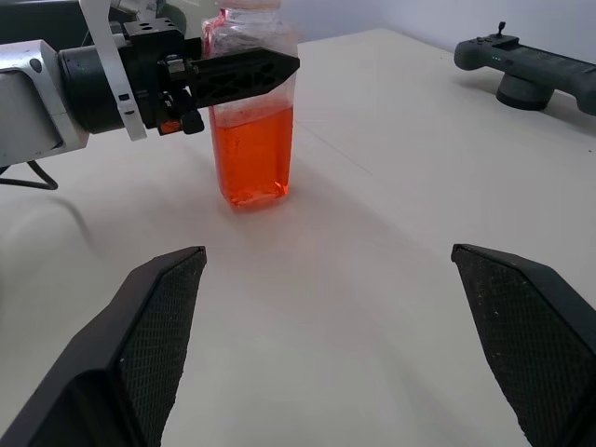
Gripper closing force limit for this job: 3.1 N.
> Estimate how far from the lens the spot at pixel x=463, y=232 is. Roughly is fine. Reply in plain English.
Depth: 29 centimeters.
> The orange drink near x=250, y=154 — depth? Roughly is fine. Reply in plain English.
28 centimeters or so.
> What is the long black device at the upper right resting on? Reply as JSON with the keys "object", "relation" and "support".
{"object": "long black device", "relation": "on", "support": "white table"}
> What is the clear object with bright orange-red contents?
It is a clear bottle partly filled with orange-red liquid.
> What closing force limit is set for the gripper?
3.1 N
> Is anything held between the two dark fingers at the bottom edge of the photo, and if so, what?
No, the two fingers are open with nothing between them.
